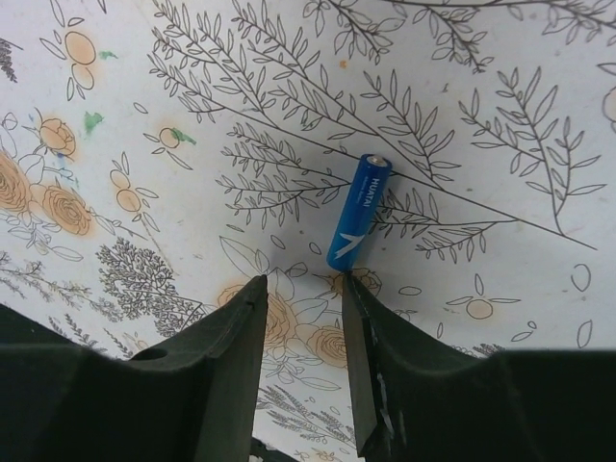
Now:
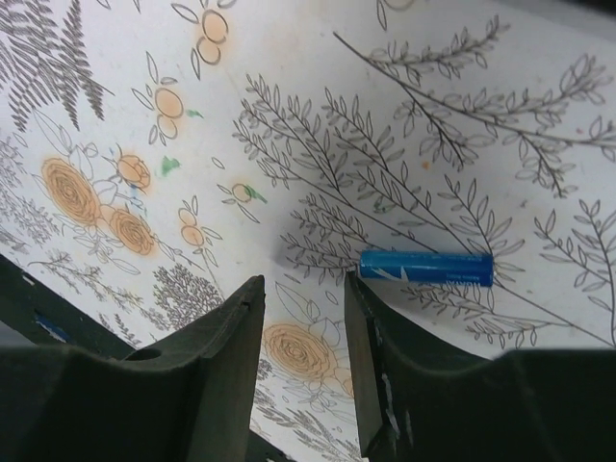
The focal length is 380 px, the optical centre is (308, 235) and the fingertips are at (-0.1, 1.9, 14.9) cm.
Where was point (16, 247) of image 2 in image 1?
out of view
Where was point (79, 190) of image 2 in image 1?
[5, 172]
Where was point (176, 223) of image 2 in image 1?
[110, 189]
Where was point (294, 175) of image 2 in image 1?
[217, 105]
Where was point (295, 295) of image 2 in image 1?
[241, 248]
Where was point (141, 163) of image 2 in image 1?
[63, 125]
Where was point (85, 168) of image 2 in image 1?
[7, 145]
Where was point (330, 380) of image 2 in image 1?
[293, 342]
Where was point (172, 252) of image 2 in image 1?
[111, 225]
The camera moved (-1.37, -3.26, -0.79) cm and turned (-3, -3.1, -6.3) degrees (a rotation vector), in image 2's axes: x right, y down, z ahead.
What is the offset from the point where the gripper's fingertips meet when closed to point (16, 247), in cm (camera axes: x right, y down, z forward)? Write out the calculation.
Same point in image 1: out of view, so can't triangulate
Depth ≈ 26.5 cm
Right of the camera ≈ -20.7 cm
Down from the camera ≈ 0.9 cm
From the fingertips = (right, down, depth) − fingertips = (-20.7, 0.9, 26.5) − (-0.1, 1.9, 14.9) = (-20.6, -1.0, 11.6) cm
Would the fingertips close on that exact spot? no
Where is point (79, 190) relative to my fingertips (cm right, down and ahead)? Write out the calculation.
Same point in image 1: (5, 172)
Lens distortion: small
Corrected for the turn = (5, 172) rotated by (3, 3.1, 6.3) degrees = (43, 123)
Shift in y = 123 − 190 = -67 px
Pixels from centre = 123 − 235 = -112 px
Depth = (focal length × move down − pixels from centre × move ahead) ÷ shift = (380 × (-3.26) − (-112) × (-0.79)) ÷ (-67) = (-1238.8 − 88.48) ÷ (-67) = -1327.28 ÷ (-67) = 19.8 cm
Right of the camera ≈ -12.1 cm
Down from the camera ≈ -2.4 cm
From the fingertips = (right, down, depth) − fingertips = (-12.1, -2.4, 19.8) − (-0.1, 1.9, 14.9) = (-12.0, -4.3, 4.9) cm
Would the fingertips close on that exact spot? no
